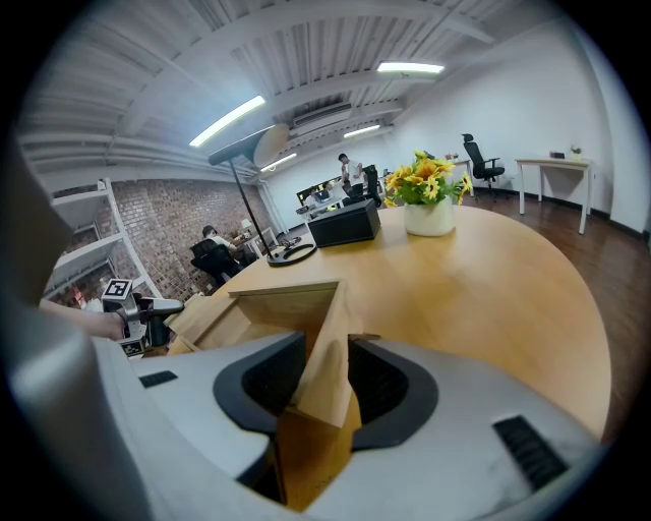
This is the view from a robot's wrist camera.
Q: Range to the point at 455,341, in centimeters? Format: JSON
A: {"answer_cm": 12.5}
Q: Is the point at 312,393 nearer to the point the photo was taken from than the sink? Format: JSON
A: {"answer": null}
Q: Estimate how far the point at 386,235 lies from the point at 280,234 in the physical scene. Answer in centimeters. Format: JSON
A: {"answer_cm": 576.8}
